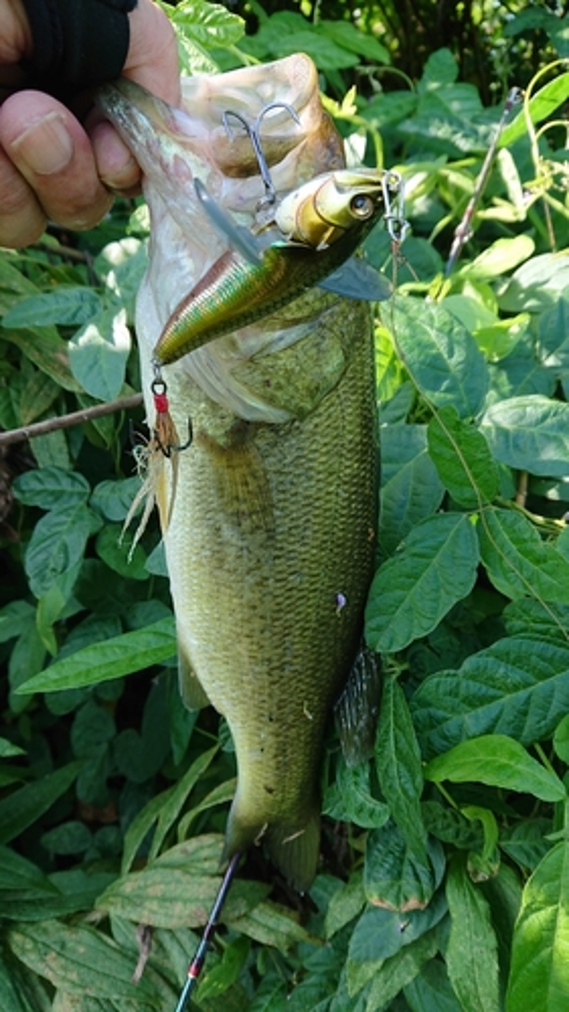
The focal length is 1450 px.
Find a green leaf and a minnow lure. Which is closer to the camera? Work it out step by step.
Green leaf: at (399, 768), depth ≈ 55.0 cm
Minnow lure: at (280, 258), depth ≈ 41.5 cm
Compare the depths: 41.5 < 55.0
Closer to the camera: minnow lure
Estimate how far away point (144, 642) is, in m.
0.608
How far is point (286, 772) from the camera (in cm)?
61.4
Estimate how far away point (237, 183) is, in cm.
50.1
